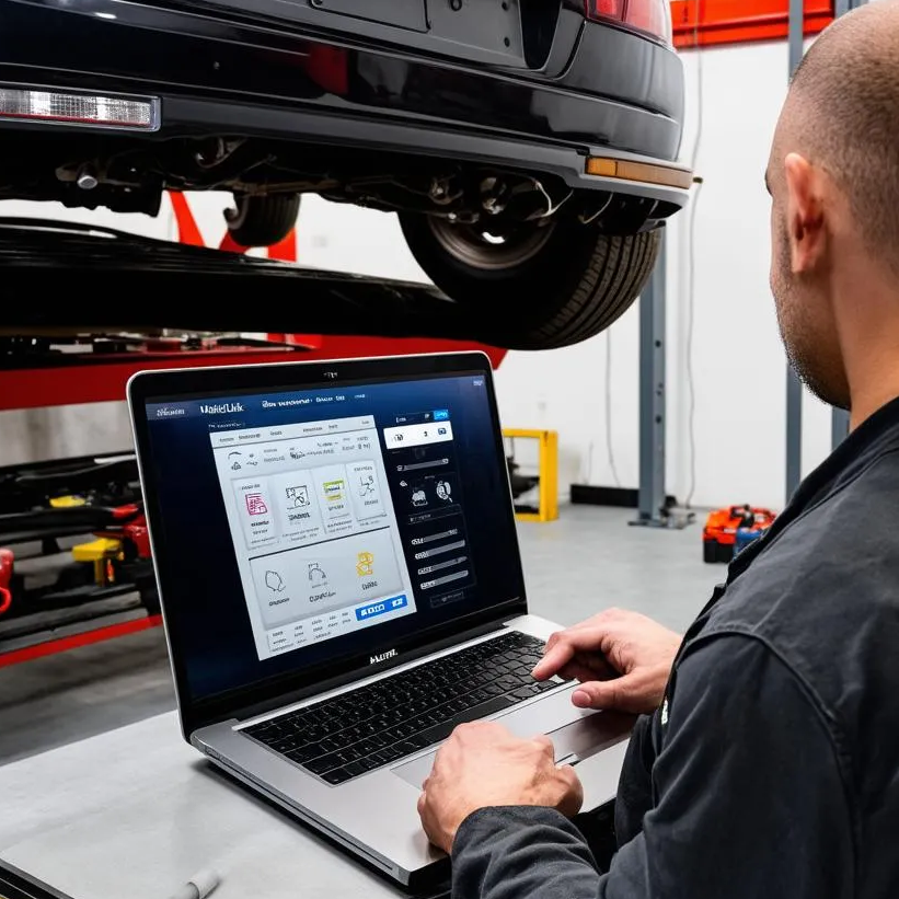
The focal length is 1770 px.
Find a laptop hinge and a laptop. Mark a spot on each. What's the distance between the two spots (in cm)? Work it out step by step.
Laptop hinge: pixel (384, 665), depth ≈ 148.9 cm
Laptop: pixel (348, 586), depth ≈ 146.6 cm
Gap across the image ≈ 7.4 cm
Depth gap = 148.9 − 146.6 = 2.3 cm
Total distance = √(gap across the image² + depth gap²) = √(7.4² + 2.3²) = 7.7 cm
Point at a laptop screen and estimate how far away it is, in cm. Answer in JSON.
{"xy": [324, 521], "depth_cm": 144.5}
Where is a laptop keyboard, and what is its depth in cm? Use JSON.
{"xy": [406, 709], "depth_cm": 140.9}
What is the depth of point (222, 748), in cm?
132.0
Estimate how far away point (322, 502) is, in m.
1.445
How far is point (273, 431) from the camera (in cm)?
142.6
